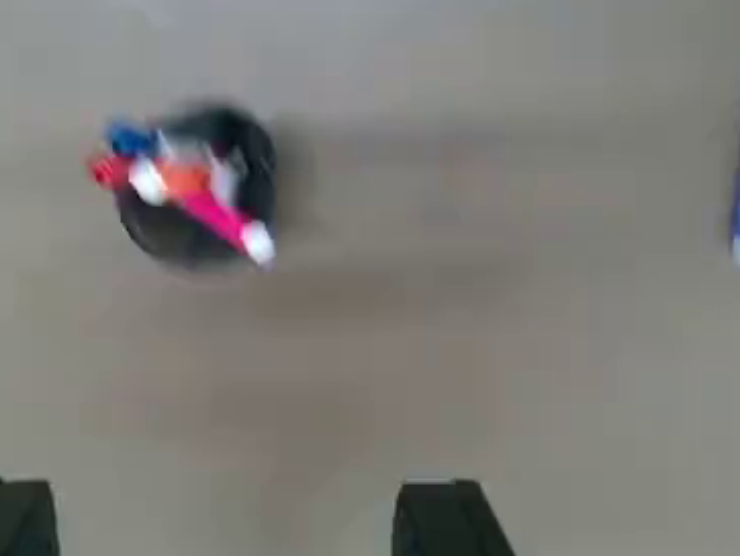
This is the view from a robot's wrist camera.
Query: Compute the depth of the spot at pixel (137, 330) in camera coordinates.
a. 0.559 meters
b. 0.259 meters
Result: a
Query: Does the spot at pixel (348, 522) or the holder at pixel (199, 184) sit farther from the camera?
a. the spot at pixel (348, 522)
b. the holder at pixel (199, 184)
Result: a
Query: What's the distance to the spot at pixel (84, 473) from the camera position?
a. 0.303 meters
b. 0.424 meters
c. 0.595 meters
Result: c
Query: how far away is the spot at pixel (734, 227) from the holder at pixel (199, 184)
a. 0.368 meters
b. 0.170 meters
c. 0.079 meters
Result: a
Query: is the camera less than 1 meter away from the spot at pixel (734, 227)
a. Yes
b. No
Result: a
